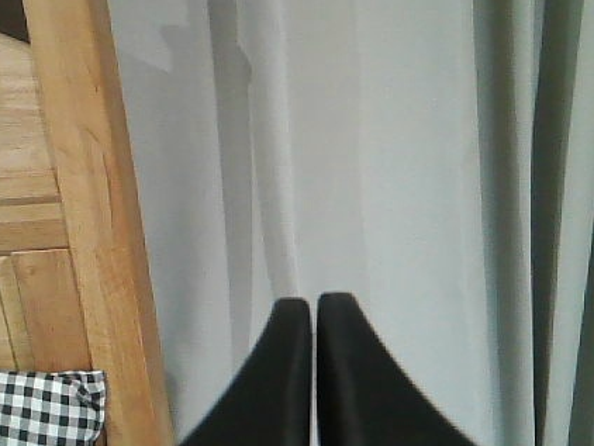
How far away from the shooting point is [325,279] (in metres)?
0.819

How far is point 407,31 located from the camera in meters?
0.760

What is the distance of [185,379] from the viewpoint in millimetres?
890

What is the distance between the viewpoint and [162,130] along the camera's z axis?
82.8 cm

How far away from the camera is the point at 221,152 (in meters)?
0.842

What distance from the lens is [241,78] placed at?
79.5 cm

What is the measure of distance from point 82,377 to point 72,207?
0.646 ft

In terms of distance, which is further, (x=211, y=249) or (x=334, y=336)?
(x=211, y=249)

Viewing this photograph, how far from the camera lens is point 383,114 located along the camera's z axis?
0.793m

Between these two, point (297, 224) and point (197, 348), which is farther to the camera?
point (197, 348)

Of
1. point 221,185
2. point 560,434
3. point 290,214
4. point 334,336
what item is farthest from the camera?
point 560,434

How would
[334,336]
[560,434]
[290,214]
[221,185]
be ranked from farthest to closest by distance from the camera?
1. [560,434]
2. [221,185]
3. [290,214]
4. [334,336]

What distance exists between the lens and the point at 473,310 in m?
0.850

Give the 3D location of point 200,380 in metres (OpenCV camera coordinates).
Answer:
(-0.120, 0.196, 0.894)

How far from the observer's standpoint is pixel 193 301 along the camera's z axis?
88.0cm

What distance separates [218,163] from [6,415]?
0.354 m

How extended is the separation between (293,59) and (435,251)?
28.5 cm

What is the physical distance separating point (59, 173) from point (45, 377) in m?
0.233

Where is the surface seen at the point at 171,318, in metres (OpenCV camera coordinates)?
(-0.155, 0.117, 0.876)

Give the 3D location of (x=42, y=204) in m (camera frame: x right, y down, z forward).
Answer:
(-0.259, -0.019, 0.722)

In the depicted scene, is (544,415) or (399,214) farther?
(544,415)

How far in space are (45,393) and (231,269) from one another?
0.246 m

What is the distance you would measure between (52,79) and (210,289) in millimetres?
334
